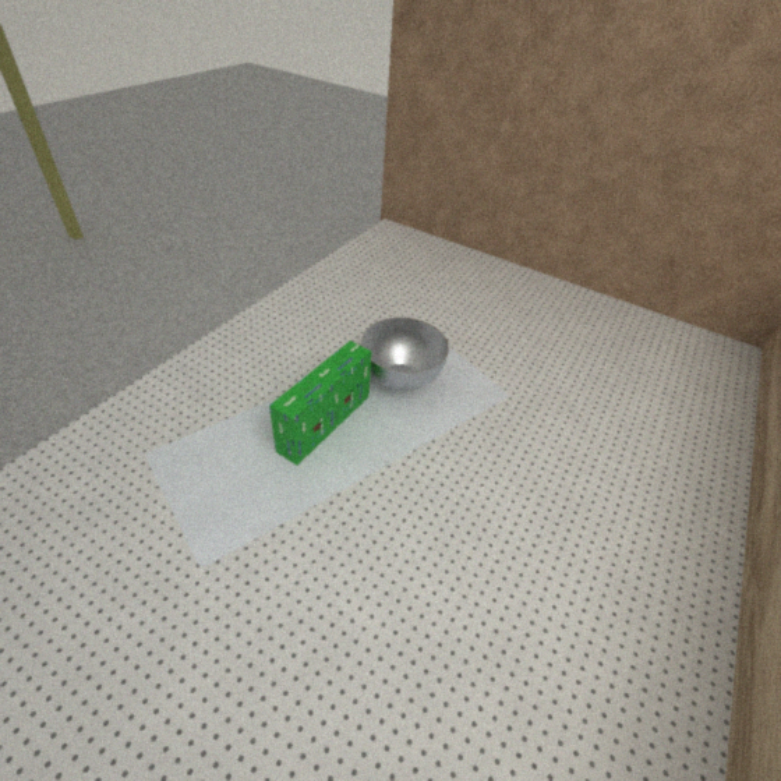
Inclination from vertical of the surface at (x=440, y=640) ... 90°
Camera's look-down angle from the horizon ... 44°
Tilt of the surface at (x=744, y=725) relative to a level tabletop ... 90°
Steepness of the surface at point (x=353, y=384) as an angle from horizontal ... 90°
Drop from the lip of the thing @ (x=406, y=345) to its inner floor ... 71 millimetres
